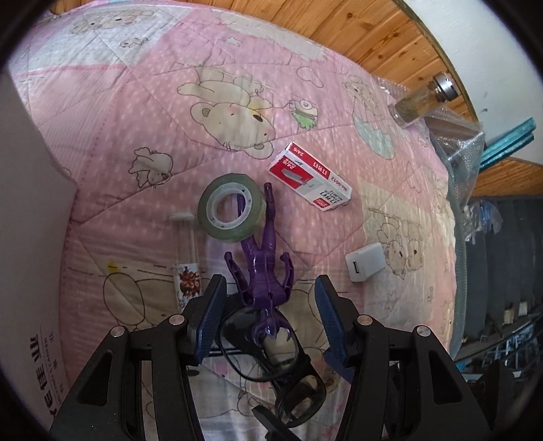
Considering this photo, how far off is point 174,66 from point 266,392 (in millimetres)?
327

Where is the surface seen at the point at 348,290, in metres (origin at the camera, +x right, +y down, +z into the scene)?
(0.080, 0.065, 0.192)

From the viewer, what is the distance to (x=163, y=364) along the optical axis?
5.1 centimetres

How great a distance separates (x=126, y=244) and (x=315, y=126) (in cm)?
22.9

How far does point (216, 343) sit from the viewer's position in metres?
0.129

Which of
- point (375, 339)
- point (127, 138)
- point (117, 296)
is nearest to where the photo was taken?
point (375, 339)

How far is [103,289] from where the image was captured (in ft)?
0.339

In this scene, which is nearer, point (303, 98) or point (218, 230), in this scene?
point (218, 230)

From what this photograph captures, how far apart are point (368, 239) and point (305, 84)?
22.5cm

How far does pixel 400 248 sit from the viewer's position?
0.833 feet

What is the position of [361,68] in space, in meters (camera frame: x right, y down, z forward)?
(0.221, -0.371, 0.356)

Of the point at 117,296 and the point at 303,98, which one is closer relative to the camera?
the point at 117,296

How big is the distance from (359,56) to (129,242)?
559 millimetres

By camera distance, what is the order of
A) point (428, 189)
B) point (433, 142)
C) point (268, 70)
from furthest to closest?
1. point (433, 142)
2. point (428, 189)
3. point (268, 70)

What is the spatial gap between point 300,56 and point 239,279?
355mm

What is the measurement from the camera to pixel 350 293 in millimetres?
193

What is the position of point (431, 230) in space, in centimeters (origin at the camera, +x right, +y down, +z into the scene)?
(32.5, 1.1, 32.7)

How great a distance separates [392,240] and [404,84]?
18.79 inches

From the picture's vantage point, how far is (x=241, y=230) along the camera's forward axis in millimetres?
135

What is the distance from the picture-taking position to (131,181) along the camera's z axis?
0.417ft

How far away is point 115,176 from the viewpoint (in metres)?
0.122

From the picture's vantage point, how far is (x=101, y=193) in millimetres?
114

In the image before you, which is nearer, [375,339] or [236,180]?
[375,339]
